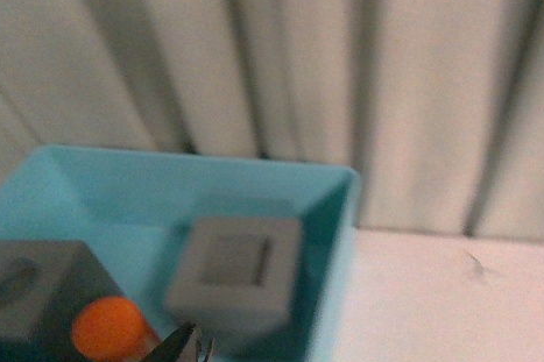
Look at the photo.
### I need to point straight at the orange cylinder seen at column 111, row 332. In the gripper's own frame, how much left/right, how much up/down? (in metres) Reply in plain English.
The in-plane displacement from the gripper axis to the orange cylinder seen at column 111, row 332 amounts to 0.161 metres to the left and 0.156 metres down.

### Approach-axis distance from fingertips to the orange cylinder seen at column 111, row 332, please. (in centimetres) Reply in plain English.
The remaining forward travel before the fingers are even with the orange cylinder seen at column 111, row 332 is 16.1 centimetres.

